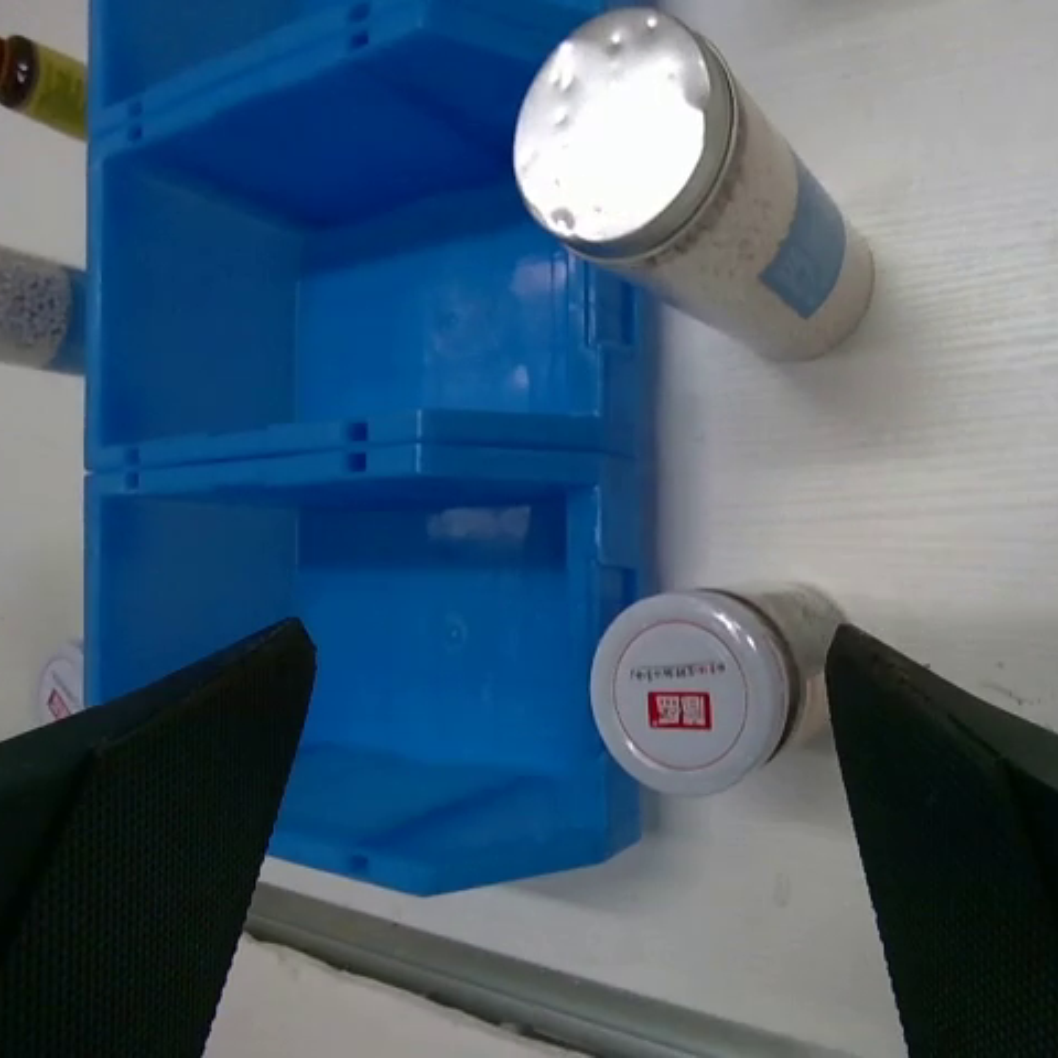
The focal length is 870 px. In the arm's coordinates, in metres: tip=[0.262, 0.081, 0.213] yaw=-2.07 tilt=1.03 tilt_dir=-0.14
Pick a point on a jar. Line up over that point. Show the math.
Jar: pixel (655, 166)
Spot straight below the gripper: (864, 610)
Error right in the picture ≈ -0.010 m
Error up in the picture ≈ 0.108 m
Picture right, in the arm's axes = (cos(yaw), sin(yaw)) = (cos(-2.07), sin(-2.07)) = (-0.479, -0.878)
Picture up, in the arm's axes = (-sin(yaw), cos(yaw)) = (0.878, -0.479)
Move = error right * picture right + error up * picture up = -0.010 * (-0.479, -0.878) + 0.108 * (0.878, -0.479) = (0.100, -0.043) m
New position = tip + move = (0.262, 0.081) + (0.100, -0.043) = (0.362, 0.038) m
Distance to move = sqrt(0.100^2 + (-0.043)^2) = 0.109 m
Lined up before moving (within 0.02 m)? 0.109 >= 0.02, so no
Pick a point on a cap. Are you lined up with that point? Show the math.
Cap: pixel (688, 682)
Spot straight below the gripper: (864, 610)
Error right in the picture ≈ -0.028 m
Error up in the picture ≈ -0.019 m
Picture right, in the arm's axes = (cos(yaw), sin(yaw)) = (cos(-2.07), sin(-2.07)) = (-0.479, -0.878)
Picture up, in the arm's axes = (-sin(yaw), cos(yaw)) = (0.878, -0.479)
Move = error right * picture right + error up * picture up = -0.028 * (-0.479, -0.878) + (-0.019) * (0.878, -0.479) = (-0.003, 0.034) m
New position = tip + move = (0.262, 0.081) + (-0.003, 0.034) = (0.259, 0.115) m
Distance to move = sqrt((-0.003)^2 + 0.034^2) = 0.034 m
Lined up (within 0.02 m)? 0.034 >= 0.02, so no
